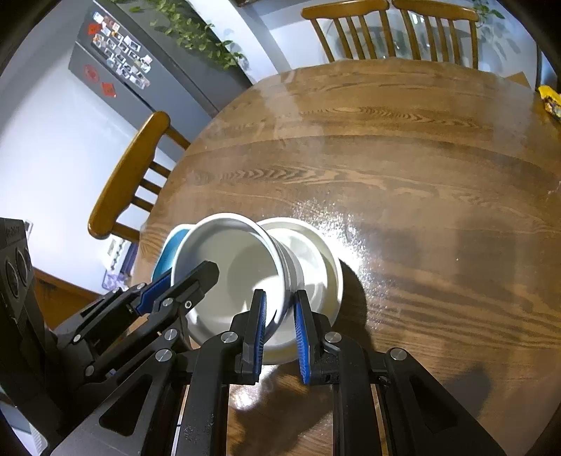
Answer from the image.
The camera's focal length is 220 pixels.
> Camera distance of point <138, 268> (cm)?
38.2 cm
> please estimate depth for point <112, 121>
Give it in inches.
43.5 in
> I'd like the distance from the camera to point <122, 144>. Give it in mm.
1247 mm
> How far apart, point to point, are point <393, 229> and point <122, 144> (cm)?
184.1 cm
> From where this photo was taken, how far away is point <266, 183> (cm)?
29.9 cm
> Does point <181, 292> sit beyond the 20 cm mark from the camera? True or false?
False
